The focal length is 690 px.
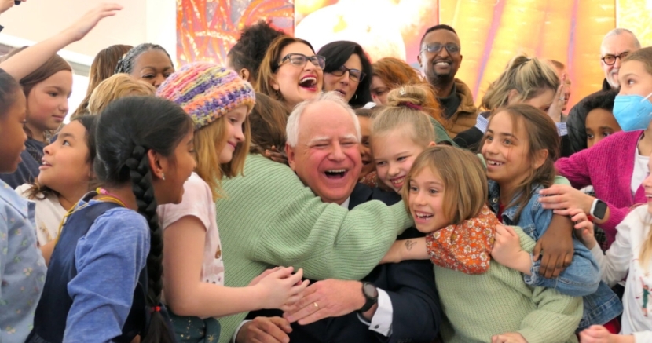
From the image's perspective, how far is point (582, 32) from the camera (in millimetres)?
6250

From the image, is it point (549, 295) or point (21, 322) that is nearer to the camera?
point (21, 322)

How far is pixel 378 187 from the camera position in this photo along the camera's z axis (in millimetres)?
3145

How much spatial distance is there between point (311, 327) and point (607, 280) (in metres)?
1.26

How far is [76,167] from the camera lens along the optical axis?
264cm

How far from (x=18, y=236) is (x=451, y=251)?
1515 mm

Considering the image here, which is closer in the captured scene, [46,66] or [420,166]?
[420,166]

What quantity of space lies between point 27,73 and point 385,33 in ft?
13.8

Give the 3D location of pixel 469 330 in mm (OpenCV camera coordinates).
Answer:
(569, 633, 2732)

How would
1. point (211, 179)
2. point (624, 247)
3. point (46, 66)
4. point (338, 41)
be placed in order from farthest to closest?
point (338, 41) > point (46, 66) > point (624, 247) > point (211, 179)

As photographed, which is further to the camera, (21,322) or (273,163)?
(273,163)

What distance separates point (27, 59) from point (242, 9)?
4434mm

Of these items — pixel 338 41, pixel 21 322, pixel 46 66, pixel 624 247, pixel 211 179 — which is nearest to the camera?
pixel 21 322

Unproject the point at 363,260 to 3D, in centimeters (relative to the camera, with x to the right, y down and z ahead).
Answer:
(14, 34, 265)

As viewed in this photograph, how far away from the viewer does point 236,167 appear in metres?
2.55

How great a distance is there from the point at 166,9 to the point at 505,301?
5.98 m

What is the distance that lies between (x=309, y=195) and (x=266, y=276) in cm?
50

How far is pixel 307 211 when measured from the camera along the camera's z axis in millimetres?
2635

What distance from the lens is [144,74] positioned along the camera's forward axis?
154 inches

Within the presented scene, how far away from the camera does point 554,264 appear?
8.43 feet

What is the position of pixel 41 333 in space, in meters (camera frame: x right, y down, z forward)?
(-0.79, 0.45, 1.91)

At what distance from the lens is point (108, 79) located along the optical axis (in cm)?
329

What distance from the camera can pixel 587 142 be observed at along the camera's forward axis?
13.0 feet
